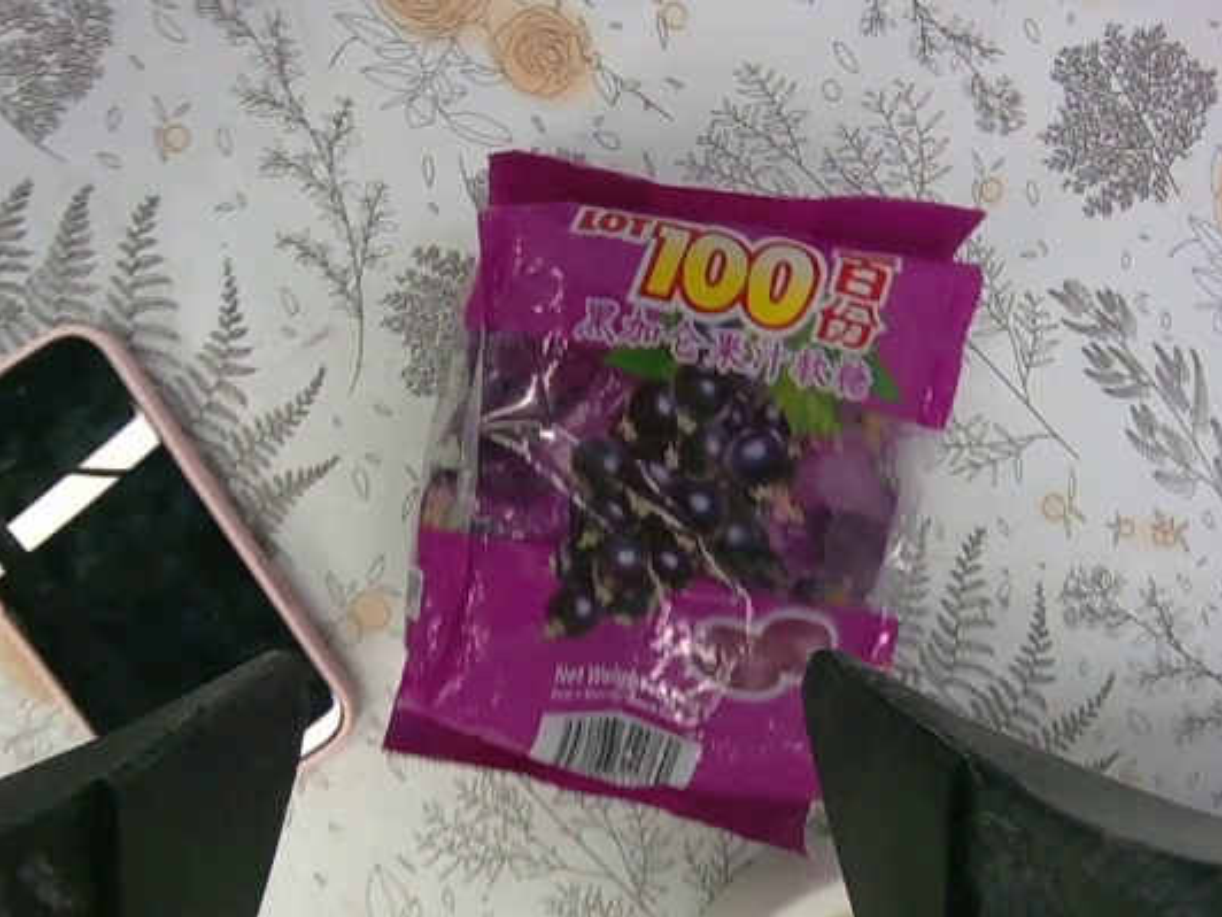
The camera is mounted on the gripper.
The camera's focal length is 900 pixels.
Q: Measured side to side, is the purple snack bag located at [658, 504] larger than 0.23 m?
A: no
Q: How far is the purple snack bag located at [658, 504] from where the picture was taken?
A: roughly 21.7 cm
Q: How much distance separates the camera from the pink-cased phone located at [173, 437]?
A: roughly 26.7 cm
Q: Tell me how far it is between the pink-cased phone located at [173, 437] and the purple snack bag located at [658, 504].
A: roughly 14.9 cm
